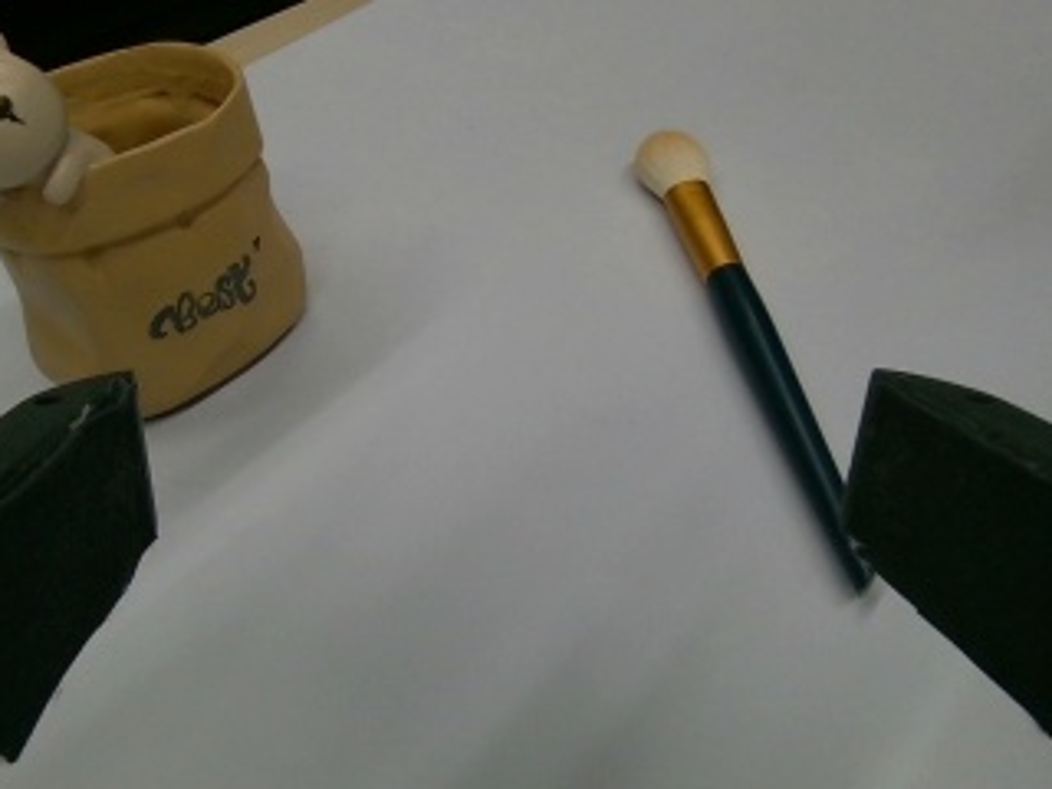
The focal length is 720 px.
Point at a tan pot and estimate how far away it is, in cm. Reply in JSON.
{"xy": [152, 271], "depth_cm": 17.9}
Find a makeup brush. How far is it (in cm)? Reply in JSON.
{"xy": [672, 159], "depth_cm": 25.3}
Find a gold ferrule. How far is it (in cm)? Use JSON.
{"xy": [695, 215], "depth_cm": 23.5}
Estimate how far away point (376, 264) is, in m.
0.251
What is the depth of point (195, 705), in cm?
15.4
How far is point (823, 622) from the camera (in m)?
0.155
